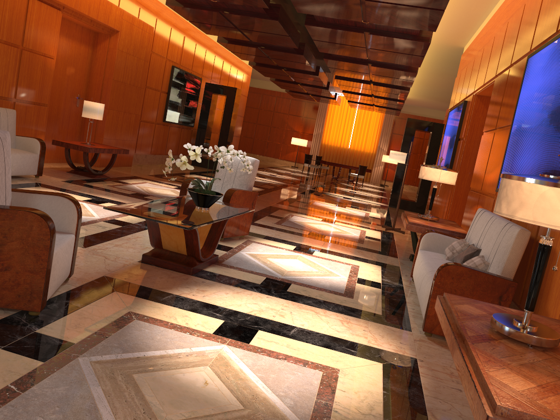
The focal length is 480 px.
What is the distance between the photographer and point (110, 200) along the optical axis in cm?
654

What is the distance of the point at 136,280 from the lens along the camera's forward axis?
3628 millimetres

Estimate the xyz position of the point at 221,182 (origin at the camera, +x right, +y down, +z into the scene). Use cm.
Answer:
(-71, -9, 594)

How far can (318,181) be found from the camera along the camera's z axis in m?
18.0

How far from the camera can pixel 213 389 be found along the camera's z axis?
2.33 metres

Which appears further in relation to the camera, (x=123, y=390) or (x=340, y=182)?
(x=340, y=182)

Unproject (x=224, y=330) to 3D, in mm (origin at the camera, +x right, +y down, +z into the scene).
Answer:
(-348, 877, 3037)

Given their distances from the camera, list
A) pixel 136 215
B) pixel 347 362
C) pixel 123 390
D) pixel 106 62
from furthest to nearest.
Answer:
pixel 106 62
pixel 136 215
pixel 347 362
pixel 123 390

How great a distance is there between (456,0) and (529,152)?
513cm

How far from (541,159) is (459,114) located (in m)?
5.51

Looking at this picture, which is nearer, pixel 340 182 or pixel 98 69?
pixel 98 69

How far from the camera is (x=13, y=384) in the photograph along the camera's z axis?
6.76 ft

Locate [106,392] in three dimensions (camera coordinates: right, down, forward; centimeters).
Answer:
(-76, 89, 213)

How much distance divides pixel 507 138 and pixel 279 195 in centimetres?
625

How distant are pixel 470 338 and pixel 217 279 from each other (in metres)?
2.47

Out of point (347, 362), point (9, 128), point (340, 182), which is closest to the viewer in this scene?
point (347, 362)

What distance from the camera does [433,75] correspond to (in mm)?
15398

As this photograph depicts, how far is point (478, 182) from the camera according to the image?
645cm

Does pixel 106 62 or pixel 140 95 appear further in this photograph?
pixel 140 95

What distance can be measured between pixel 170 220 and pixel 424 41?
612 centimetres

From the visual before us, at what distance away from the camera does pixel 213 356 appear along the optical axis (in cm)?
266

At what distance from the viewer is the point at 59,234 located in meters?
3.11

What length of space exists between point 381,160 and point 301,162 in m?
4.23
